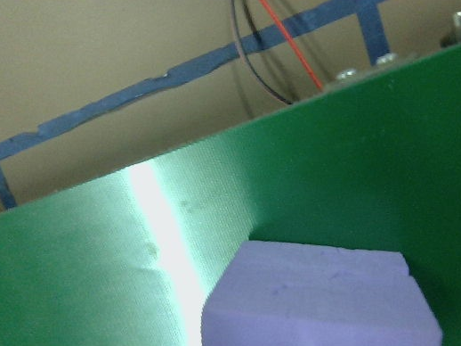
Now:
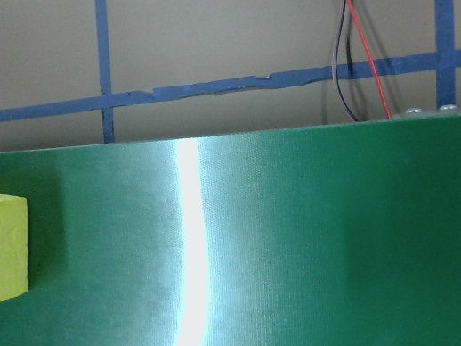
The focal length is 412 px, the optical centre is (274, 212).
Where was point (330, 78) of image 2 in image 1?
[238, 56]
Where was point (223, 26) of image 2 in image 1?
[94, 28]
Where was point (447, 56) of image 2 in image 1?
out of view
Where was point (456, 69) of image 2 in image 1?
[379, 5]
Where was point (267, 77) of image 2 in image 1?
[165, 74]
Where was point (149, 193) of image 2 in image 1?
[61, 262]
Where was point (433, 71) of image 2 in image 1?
[353, 15]
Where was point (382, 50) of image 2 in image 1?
[287, 6]
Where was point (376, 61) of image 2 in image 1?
[284, 22]
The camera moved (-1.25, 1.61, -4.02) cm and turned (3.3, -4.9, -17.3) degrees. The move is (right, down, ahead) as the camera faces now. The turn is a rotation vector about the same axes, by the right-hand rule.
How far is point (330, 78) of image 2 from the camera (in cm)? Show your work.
Same point in image 1: (238, 56)
Lens distortion: small
Without the rotation = (238, 56) rotated by (-3.3, 4.9, 17.3) degrees = (317, 84)
Parallax in x = 317 - 330 = -13 px
Pixels from centre = 317 - 274 = 43 px
Depth = (focal length * move right - pixels from centre * move ahead) / parallax = (412 * (-1.25) - 43 * (-4.02)) / (-13) = (-515 - (-172.86)) / (-13) = -342.14 / (-13) = 26.3 cm
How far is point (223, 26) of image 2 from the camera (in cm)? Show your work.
Same point in image 1: (94, 28)
Lens distortion: small
Without the rotation = (94, 28) rotated by (-3.3, 4.9, 17.3) degrees = (193, 23)
Parallax in x = 193 - 223 = -30 px
Pixels from centre = 193 - 274 = -81 px
Depth = (focal length * move right - pixels from centre * move ahead) / parallax = (412 * (-1.25) - (-81) * (-4.02)) / (-30) = (-515 - 325.62) / (-30) = -840.62 / (-30) = 28.0 cm
